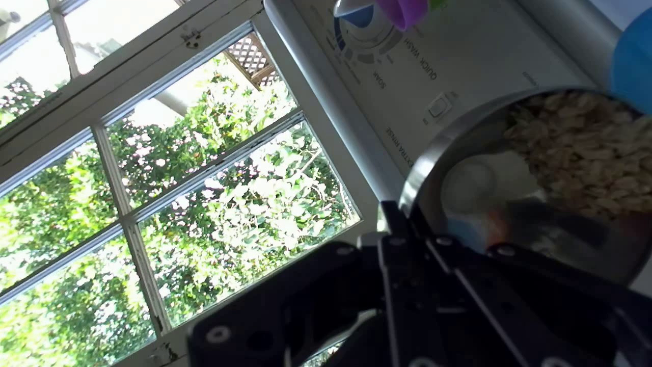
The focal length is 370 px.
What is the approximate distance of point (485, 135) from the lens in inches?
7.09

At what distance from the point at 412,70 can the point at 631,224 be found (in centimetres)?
21.1

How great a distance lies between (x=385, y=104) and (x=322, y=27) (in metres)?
0.123

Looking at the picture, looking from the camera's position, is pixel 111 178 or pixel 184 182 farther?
pixel 111 178

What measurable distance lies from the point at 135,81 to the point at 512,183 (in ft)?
2.854

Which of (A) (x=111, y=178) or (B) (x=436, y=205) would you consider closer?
(B) (x=436, y=205)

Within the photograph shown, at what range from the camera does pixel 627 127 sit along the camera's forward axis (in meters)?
0.152

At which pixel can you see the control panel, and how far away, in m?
[489,55], 0.287 m

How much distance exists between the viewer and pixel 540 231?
19.1cm

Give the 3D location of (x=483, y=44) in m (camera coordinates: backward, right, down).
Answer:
(-0.290, 0.120, -0.109)

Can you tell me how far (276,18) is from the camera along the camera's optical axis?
1.445 feet

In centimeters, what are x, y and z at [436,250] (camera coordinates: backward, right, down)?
(-12.3, 3.5, 2.1)

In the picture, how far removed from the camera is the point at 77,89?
871 mm

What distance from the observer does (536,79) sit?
0.267 metres

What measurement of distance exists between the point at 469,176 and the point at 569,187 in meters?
0.046

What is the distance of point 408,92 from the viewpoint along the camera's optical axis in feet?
1.101

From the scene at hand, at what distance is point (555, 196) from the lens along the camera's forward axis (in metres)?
0.188
